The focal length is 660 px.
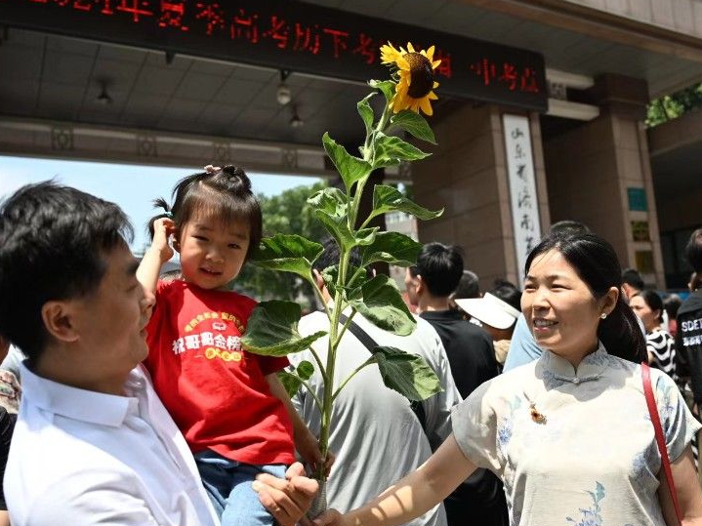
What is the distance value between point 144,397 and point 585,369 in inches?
43.9

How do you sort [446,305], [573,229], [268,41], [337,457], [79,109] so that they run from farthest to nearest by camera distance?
[79,109] > [268,41] > [446,305] > [337,457] > [573,229]

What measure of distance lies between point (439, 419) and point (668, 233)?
49.3 feet

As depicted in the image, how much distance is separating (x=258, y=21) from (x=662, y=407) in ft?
22.8

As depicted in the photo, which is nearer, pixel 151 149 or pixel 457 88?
pixel 457 88

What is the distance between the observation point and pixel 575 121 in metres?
11.2

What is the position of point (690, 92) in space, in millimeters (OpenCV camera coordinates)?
(7964, -4004, 15588)

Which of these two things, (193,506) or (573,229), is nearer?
(193,506)

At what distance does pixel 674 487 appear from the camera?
5.15ft

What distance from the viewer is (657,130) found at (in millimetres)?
11291

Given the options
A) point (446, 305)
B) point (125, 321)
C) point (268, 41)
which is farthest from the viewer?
point (268, 41)

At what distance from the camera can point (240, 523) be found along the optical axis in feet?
4.15

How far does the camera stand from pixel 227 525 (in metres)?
1.27

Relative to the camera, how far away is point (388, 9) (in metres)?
8.31

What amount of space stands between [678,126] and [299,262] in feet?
37.3

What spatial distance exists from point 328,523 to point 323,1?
297 inches

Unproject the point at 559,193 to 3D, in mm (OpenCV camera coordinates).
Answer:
(3640, -1207, 11545)

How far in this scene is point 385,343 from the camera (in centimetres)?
264

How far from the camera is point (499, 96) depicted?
9.16 m

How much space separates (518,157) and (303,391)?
7.97 meters

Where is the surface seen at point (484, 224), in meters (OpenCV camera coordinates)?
(1.97, -0.56, 9.74)

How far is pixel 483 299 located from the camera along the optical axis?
13.2 feet

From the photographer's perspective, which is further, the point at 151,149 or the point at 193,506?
the point at 151,149
